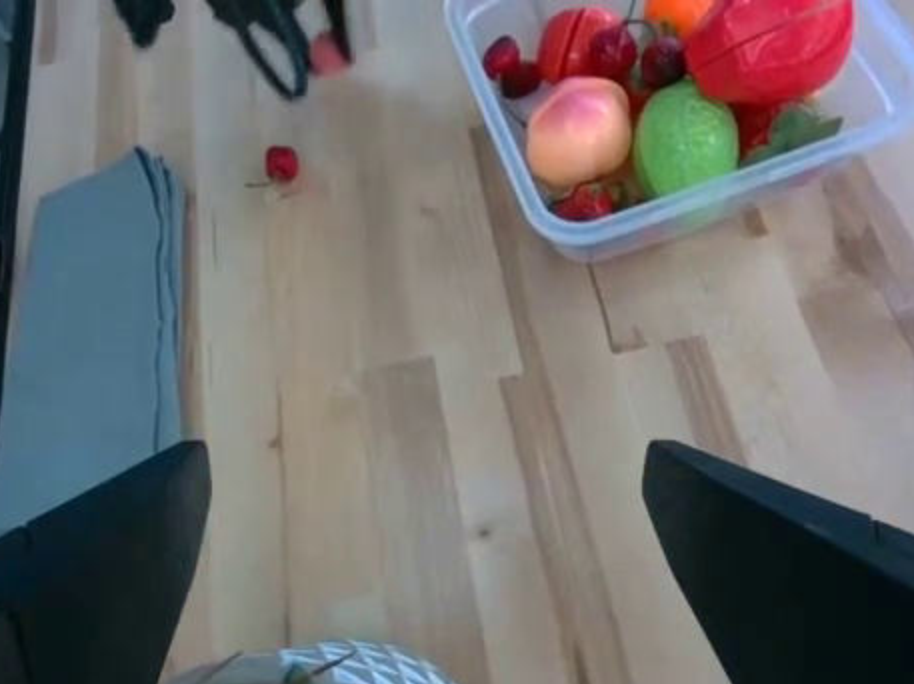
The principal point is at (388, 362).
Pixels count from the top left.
Tell me the x, y and z of the produce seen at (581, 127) as seen from the camera, in cm, with x right, y down, z forward. (9.4, -11.2, 31.5)
